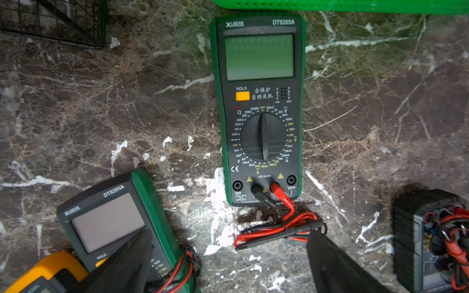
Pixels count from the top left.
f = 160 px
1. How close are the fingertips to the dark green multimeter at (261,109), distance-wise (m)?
0.105
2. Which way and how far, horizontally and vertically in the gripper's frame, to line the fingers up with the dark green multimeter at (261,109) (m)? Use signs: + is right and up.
0.031, 0.048
